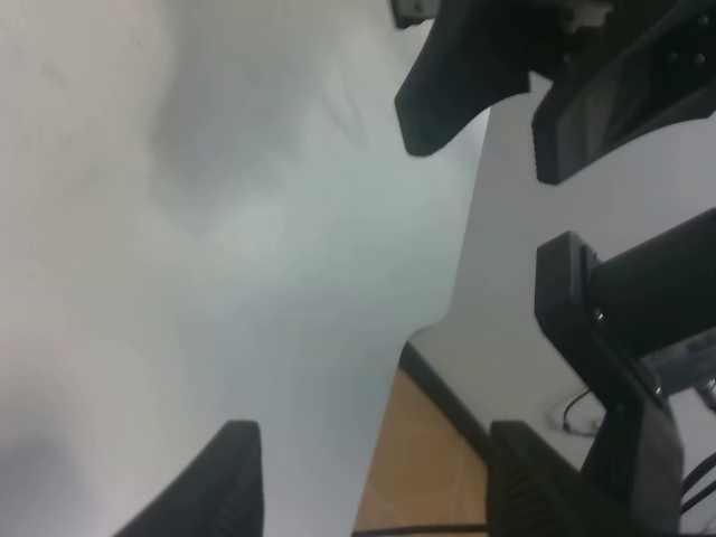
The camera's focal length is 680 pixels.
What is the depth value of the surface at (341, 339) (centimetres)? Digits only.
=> 26.6
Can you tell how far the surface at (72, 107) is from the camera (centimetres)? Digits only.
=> 20.6
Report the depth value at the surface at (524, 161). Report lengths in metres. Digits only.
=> 1.323
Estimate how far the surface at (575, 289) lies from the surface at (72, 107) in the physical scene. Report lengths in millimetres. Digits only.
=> 294
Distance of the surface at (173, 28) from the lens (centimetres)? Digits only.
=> 25.9
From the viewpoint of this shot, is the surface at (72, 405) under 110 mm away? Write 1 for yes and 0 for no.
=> 0
